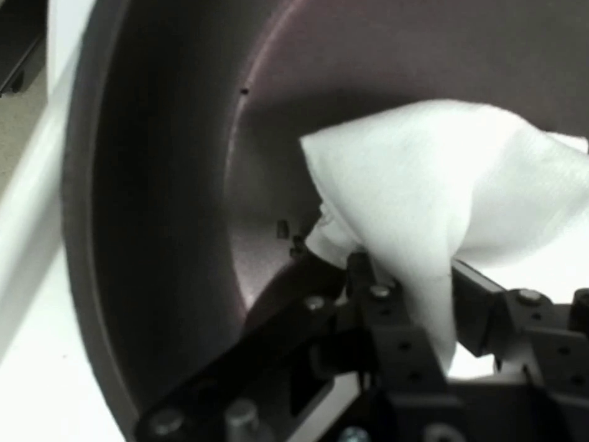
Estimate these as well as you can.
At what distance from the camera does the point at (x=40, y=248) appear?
The point at (x=40, y=248) sits about 17.3 centimetres away.
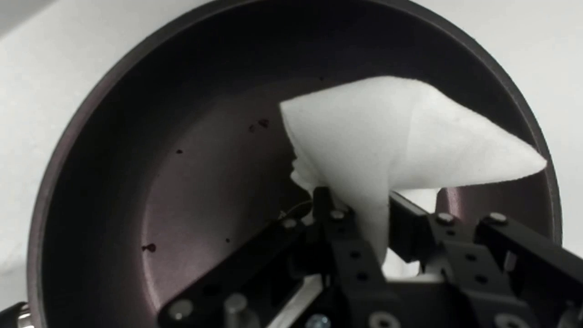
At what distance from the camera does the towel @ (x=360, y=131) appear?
The towel @ (x=360, y=131) sits about 14.7 centimetres away.
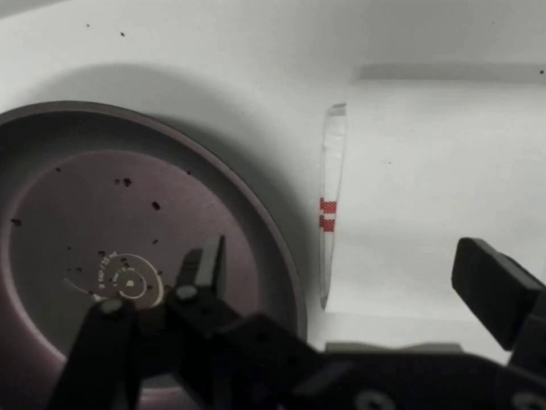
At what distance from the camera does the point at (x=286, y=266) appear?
The point at (x=286, y=266) sits about 27.5 centimetres away.
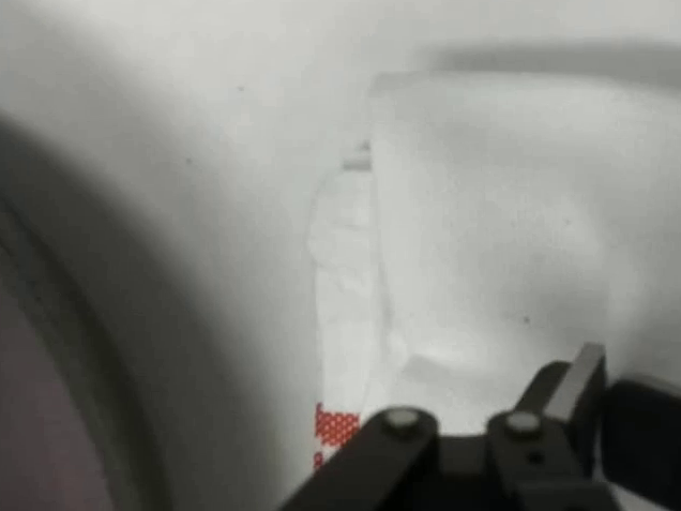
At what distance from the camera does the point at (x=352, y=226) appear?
The point at (x=352, y=226) sits about 20.3 centimetres away.
